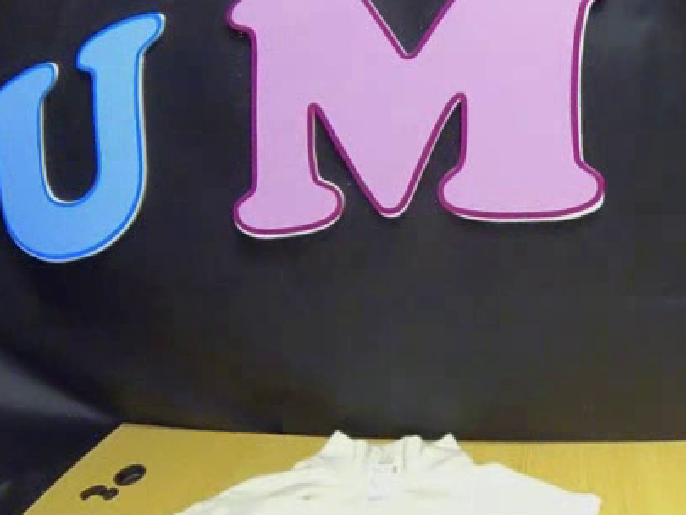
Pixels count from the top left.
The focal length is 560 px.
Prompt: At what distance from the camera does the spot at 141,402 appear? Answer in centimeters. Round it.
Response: The camera is 84 cm from the spot at 141,402.

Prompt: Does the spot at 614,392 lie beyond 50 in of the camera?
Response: no

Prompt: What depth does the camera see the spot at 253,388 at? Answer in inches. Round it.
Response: It's 29 in away.

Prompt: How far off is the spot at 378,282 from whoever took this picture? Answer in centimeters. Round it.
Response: About 61 cm from the camera.

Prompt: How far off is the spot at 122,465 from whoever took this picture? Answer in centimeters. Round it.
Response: Looks like 79 cm.

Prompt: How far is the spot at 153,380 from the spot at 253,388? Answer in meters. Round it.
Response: About 0.18 m, straight-line.

